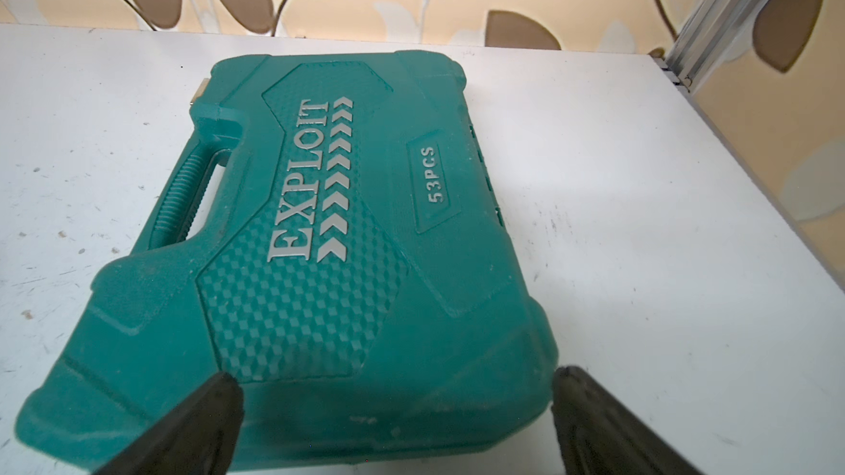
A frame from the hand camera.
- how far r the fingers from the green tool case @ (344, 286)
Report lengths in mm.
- about 51 mm
